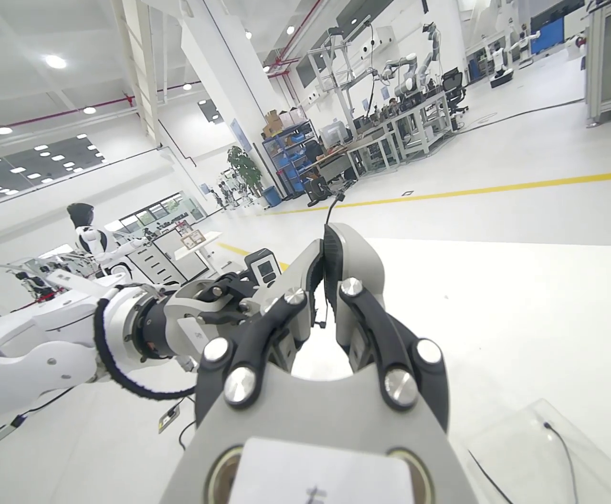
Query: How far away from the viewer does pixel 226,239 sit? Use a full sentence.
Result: The estimated depth of pixel 226,239 from the camera is 4.60 meters.
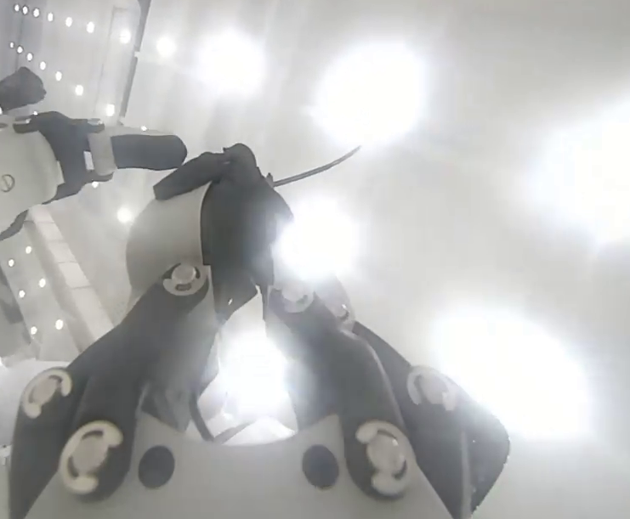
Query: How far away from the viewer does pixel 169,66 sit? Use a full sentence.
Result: The estimated depth of pixel 169,66 from the camera is 4.96 meters.
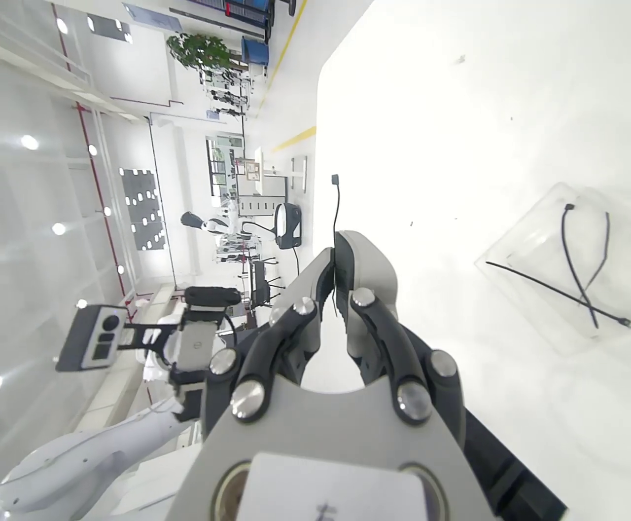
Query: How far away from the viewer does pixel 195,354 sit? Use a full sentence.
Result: The estimated depth of pixel 195,354 from the camera is 0.28 meters.
